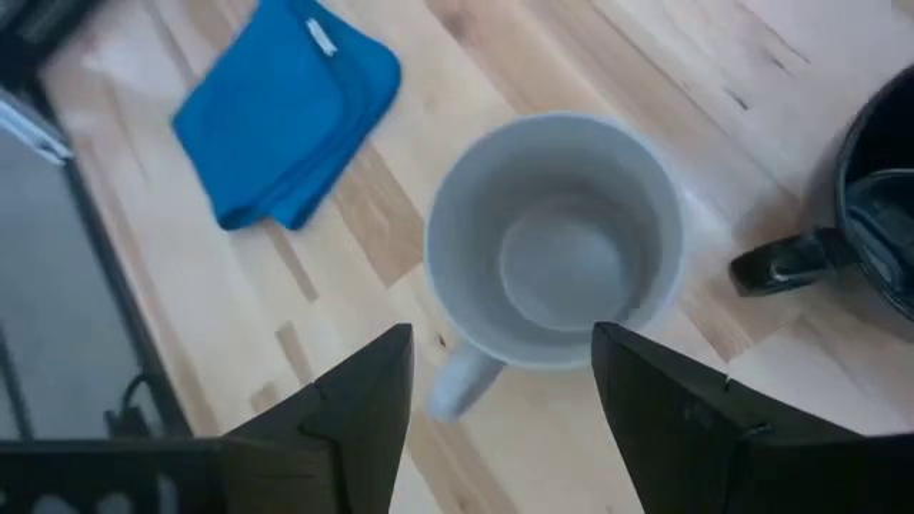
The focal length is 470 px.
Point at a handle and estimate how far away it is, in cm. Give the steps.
Location: (467, 373)
Edge pixels: (435, 419), (482, 352)
Apparent span = sqrt((482 - 435)**2 + (419 - 352)**2) = 82 px
Real span ~ 3.4 cm
Depth = focal length * real span / apparent span = 470 * 3.4 / 82 = 19.5 cm
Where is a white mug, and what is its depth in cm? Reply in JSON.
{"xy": [557, 233], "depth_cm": 27.3}
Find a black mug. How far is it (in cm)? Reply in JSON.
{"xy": [880, 243], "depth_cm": 21.8}
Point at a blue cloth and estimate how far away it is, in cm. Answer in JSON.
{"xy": [277, 116], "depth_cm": 33.6}
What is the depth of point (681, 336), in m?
0.245
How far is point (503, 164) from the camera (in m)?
0.213
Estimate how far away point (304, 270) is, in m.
0.325
